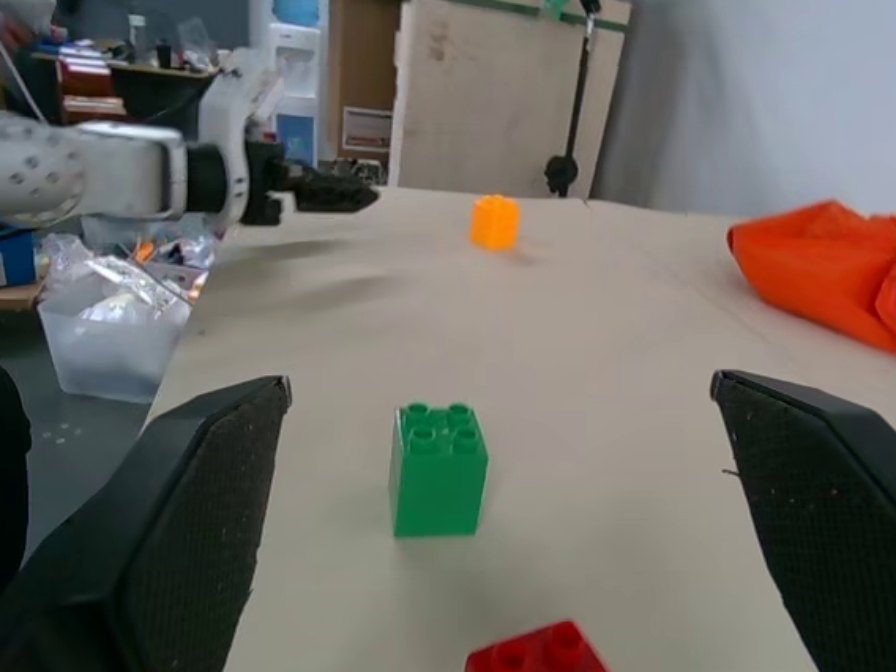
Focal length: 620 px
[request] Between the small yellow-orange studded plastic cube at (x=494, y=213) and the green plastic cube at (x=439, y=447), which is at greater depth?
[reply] the small yellow-orange studded plastic cube
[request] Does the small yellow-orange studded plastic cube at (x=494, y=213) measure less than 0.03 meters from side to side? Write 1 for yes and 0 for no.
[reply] 0
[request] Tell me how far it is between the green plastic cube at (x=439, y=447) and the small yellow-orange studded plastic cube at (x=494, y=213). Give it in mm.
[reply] 364 millimeters
